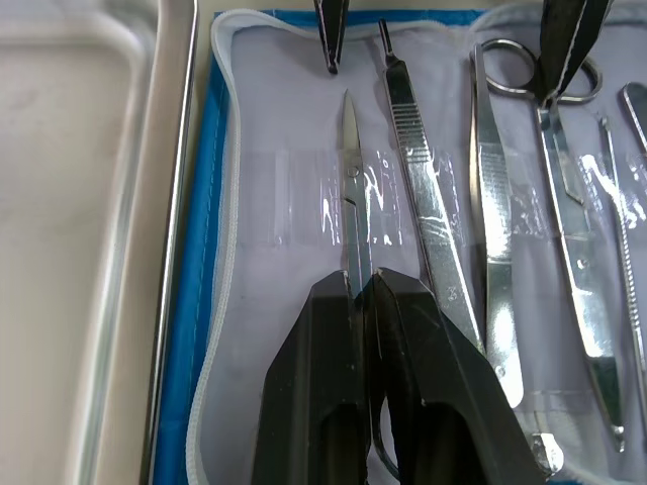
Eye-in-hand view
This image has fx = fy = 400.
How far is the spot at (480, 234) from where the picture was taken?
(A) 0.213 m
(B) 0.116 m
(B) 0.116 m

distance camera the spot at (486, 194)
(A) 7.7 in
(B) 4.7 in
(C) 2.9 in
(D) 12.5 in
(B) 4.7 in

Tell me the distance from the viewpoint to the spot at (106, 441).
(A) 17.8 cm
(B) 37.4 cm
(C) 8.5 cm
(C) 8.5 cm

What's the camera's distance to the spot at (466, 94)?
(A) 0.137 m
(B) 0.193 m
(A) 0.137 m

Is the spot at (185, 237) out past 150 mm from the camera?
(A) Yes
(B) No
(B) No

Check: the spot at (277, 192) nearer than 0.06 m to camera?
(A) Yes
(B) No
(B) No

